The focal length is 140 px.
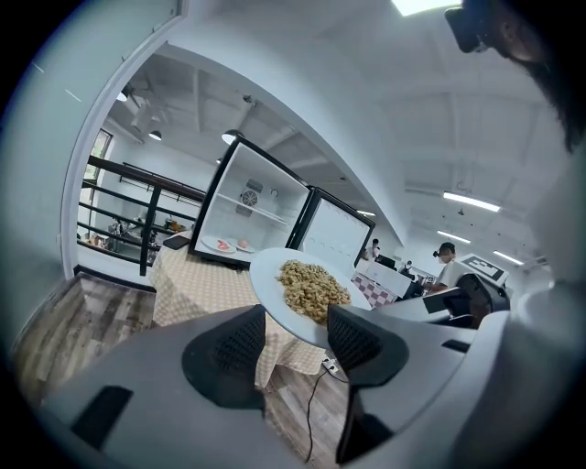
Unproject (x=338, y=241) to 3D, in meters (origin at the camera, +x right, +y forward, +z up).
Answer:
(0.226, 0.692, -0.033)

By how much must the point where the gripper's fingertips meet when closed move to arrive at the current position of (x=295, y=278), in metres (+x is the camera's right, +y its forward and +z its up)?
(-0.007, 0.015, 0.013)

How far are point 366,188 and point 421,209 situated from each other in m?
3.311

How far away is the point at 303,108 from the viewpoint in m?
1.245

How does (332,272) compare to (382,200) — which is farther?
(382,200)

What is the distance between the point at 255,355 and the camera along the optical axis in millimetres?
76

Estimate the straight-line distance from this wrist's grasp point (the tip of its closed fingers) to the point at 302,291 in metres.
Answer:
0.007

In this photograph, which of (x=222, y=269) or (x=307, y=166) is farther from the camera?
(x=307, y=166)

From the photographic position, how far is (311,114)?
4.334 feet

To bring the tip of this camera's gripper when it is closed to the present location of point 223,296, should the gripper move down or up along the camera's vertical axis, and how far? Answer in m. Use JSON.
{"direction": "down", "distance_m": 0.131}

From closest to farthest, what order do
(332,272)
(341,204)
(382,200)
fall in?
(332,272) < (341,204) < (382,200)

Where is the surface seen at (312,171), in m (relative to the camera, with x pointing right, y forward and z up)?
(0.606, 4.339, 2.112)

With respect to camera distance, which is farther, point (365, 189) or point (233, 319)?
point (365, 189)

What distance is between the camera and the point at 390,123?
1.920m

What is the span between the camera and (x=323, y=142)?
61.76 inches

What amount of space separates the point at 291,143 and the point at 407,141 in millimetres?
2883

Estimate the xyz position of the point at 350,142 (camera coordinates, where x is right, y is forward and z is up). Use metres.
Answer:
(0.841, 1.775, 1.401)

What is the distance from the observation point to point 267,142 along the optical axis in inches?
150.51

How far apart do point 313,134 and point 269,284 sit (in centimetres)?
189.8

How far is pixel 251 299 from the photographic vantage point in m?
0.412

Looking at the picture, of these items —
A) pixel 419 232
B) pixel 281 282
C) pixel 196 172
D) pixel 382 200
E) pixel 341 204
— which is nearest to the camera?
pixel 281 282

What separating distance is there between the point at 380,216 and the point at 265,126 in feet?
12.673

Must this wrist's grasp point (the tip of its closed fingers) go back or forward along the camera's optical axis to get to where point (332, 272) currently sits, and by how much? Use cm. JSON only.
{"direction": "forward", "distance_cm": 4.4}

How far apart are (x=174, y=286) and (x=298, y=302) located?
1.320 ft

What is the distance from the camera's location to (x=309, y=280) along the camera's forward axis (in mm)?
128

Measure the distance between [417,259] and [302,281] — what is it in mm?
6339

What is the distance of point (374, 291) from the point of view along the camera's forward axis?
4.484 feet
